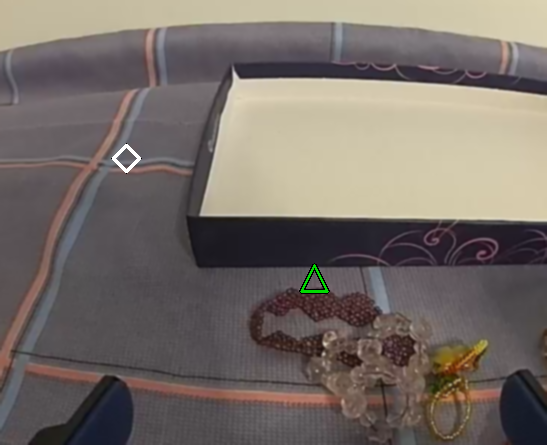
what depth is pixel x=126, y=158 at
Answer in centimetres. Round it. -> 29 centimetres.
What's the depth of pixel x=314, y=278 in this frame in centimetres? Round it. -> 21 centimetres.
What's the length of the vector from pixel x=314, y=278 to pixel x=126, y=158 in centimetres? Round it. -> 16 centimetres.
